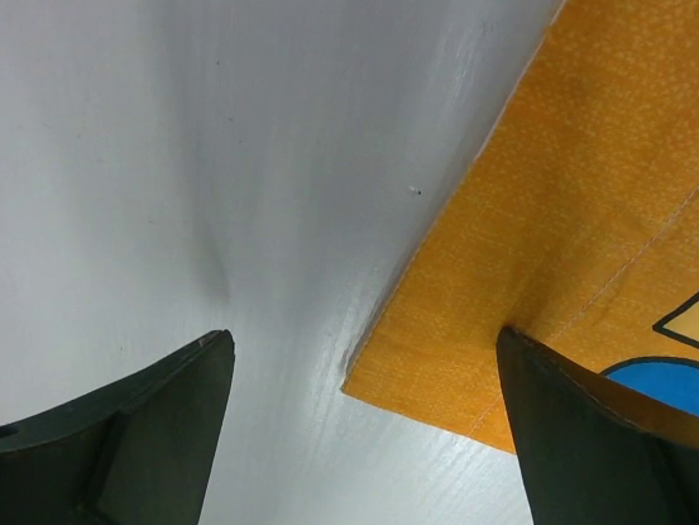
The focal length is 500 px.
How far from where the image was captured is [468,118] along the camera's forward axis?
4.29 inches

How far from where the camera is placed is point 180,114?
0.123 m

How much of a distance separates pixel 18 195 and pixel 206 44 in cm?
8.2

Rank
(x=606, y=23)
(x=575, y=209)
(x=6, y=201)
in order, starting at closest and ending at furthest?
(x=606, y=23) < (x=575, y=209) < (x=6, y=201)

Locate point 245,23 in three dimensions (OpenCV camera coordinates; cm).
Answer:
(-2.2, -5.1, 10.8)

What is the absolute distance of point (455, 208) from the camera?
12.2cm

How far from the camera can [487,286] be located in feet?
0.436

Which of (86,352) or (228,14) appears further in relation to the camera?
(86,352)

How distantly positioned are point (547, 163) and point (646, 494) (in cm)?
7.0

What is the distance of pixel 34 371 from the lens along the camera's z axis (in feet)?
0.665

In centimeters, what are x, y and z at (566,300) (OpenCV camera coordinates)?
(5.8, 1.0, 13.0)

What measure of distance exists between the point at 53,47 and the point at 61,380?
0.138m

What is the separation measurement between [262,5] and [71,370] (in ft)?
0.532

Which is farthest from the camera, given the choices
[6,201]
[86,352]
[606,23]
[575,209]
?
[86,352]

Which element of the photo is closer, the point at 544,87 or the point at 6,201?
the point at 544,87

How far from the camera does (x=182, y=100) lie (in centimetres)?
12.1

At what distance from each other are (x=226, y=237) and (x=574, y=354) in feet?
0.348

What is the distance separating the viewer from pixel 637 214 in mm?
113

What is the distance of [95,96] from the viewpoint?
0.125m

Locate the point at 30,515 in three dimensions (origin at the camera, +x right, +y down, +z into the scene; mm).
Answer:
(-40, 32, 62)

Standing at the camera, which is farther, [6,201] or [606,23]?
[6,201]

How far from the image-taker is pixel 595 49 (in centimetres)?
9.6

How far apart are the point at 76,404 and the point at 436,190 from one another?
8.9 cm
